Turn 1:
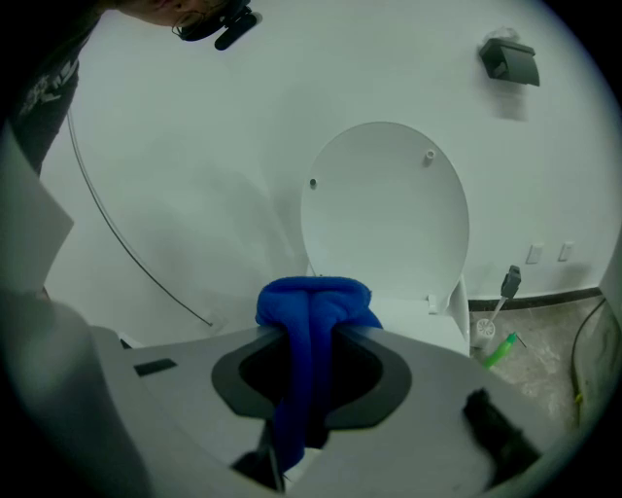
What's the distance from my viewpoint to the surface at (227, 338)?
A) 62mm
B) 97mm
A
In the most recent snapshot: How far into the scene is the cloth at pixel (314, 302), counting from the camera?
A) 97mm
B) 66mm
A
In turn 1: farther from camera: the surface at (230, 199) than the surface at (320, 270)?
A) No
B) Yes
B
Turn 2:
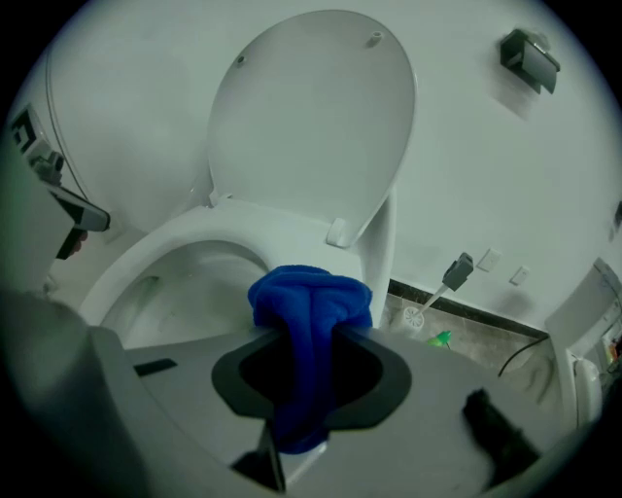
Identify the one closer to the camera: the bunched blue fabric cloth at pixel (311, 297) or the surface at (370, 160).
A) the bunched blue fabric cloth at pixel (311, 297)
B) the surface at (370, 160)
A
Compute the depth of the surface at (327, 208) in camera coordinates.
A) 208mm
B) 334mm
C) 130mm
A
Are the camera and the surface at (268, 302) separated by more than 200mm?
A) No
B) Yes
A
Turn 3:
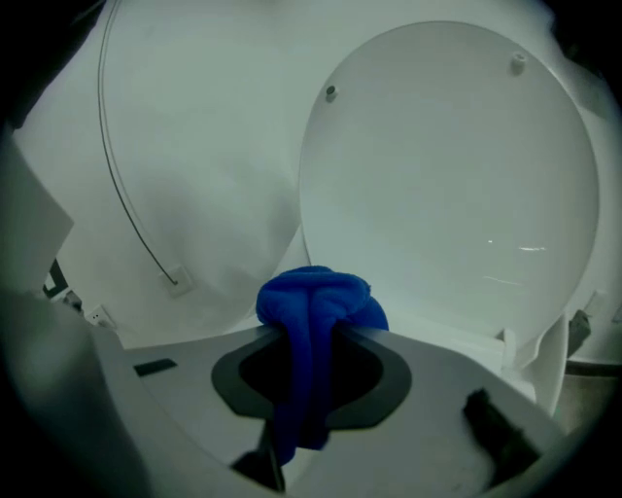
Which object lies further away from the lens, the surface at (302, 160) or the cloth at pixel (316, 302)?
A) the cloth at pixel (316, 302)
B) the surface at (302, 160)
B
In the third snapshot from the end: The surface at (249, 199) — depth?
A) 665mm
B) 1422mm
A
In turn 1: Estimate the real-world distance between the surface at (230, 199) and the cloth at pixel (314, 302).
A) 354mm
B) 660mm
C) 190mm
B
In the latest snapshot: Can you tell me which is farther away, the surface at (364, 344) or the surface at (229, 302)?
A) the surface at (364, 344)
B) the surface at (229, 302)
B
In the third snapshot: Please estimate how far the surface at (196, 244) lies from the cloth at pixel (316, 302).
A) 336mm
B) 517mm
B
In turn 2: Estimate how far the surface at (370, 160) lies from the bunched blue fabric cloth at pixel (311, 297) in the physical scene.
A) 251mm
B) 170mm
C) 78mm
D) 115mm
B
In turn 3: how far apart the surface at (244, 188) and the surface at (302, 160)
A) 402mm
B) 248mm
A
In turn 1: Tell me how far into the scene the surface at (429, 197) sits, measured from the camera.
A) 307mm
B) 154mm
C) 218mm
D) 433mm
C
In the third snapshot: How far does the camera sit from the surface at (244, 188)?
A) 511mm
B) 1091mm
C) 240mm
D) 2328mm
A
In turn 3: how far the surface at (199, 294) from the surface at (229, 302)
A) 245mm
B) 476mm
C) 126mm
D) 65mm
C
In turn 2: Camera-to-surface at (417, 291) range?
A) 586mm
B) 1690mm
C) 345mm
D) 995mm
A
